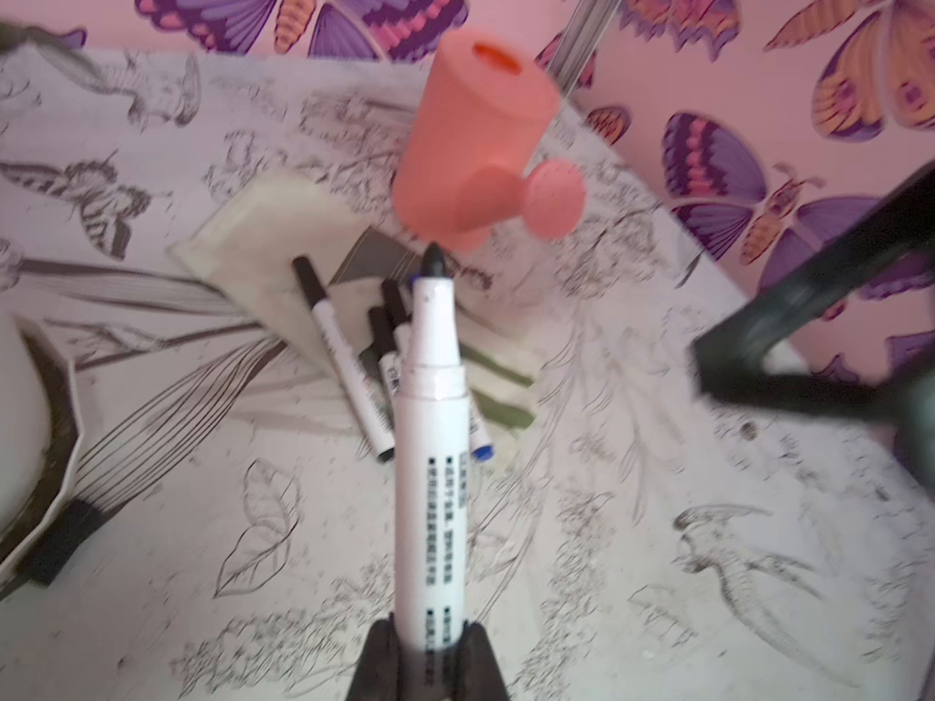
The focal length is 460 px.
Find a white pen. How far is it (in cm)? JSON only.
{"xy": [435, 390], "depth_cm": 7.8}
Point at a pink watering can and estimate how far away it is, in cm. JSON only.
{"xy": [489, 103], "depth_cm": 29.8}
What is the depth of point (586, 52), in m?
0.635
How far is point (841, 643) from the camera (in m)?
0.330
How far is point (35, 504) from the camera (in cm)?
20.4
